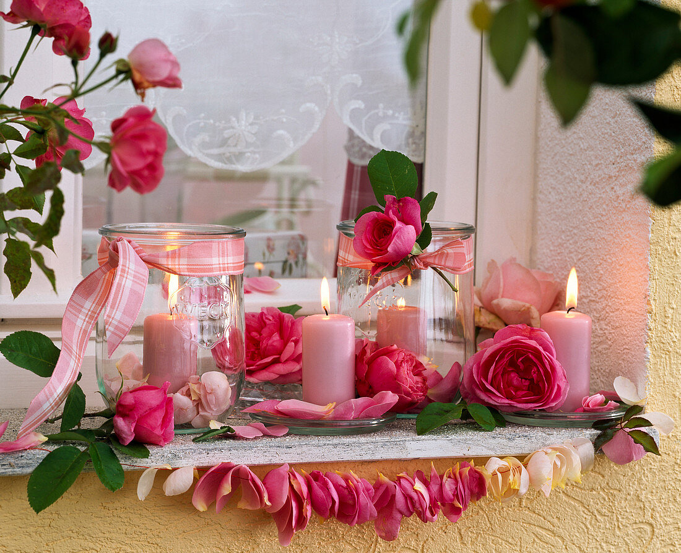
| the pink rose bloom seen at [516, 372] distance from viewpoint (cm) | 71.4 |
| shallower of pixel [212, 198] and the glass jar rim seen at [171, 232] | glass jar rim seen at [171, 232] |
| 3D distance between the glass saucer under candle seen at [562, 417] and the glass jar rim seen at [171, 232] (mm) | 326 |
